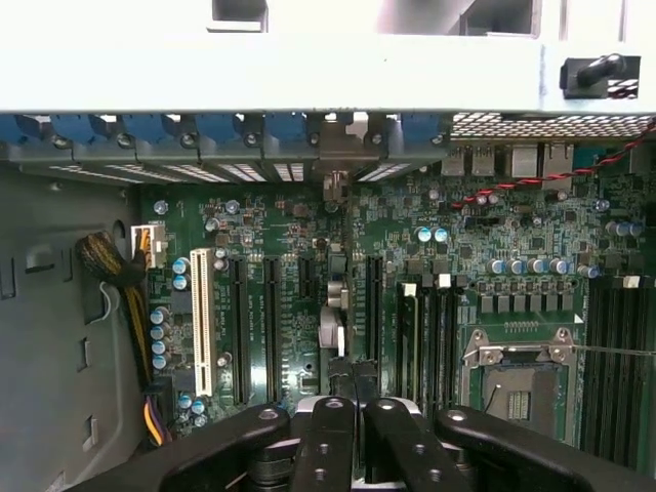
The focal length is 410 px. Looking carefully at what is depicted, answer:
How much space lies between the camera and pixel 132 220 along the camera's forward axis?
235 millimetres

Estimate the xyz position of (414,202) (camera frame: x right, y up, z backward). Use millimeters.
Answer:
(53, 29, -244)

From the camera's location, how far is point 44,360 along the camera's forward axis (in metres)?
0.16

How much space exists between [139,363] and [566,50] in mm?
247

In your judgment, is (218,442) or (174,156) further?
(174,156)

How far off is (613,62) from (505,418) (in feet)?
0.77

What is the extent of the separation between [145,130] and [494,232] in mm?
205

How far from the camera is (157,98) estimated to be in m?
0.09

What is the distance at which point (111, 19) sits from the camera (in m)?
0.24

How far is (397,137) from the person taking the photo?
13.3 cm

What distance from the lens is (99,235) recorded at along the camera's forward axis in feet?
0.58

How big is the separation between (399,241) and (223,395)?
0.14 m

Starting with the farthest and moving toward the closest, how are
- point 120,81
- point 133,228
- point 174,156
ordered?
point 133,228
point 174,156
point 120,81

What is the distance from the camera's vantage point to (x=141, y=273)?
0.19 metres

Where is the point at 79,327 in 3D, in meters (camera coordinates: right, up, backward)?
(-0.113, -0.035, -0.182)

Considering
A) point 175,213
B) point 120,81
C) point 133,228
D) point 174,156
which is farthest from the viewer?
point 175,213

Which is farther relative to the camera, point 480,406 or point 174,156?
point 480,406

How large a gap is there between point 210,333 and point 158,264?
49 mm

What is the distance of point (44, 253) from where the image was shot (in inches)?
6.20

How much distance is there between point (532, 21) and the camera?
215 mm

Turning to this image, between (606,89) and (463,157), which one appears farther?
(463,157)

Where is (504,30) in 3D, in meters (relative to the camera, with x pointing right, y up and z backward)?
(0.107, 0.133, -0.240)

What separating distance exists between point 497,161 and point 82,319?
0.758 ft
